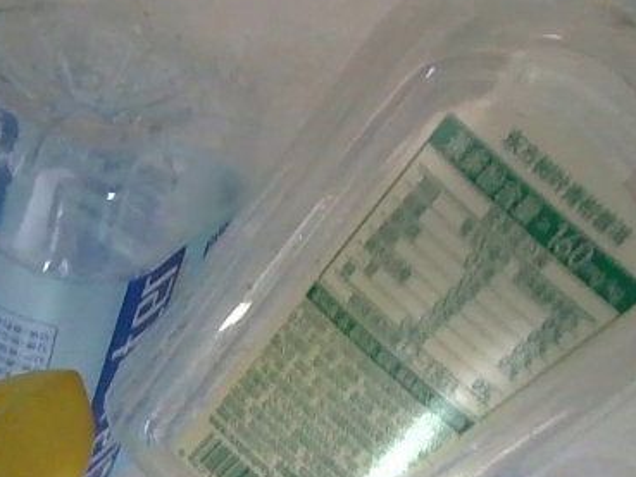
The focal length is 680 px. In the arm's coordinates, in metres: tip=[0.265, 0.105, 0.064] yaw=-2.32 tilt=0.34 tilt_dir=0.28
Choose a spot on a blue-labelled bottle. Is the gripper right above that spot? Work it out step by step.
Blue-labelled bottle: pixel (7, 252)
Spot straight below the gripper: (425, 407)
Error right in the picture ~ -0.069 m
Error up in the picture ~ 0.015 m
Picture right, in the arm's axes = (cos(yaw), sin(yaw)) = (cos(-2.32), sin(-2.32)) = (-0.681, -0.732)
Picture up, in the arm's axes = (-sin(yaw), cos(yaw)) = (0.732, -0.681)
Move = error right * picture right + error up * picture up = -0.069 * (-0.681, -0.732) + 0.015 * (0.732, -0.681) = (0.058, 0.040) m
Goal = tip + move = (0.265, 0.105) + (0.058, 0.040) = (0.323, 0.145) m
Distance to move = sqrt(0.058**2 + 0.040**2) = 0.070 m
Lined up (within 0.02 m)? 0.070 >= 0.02, so no
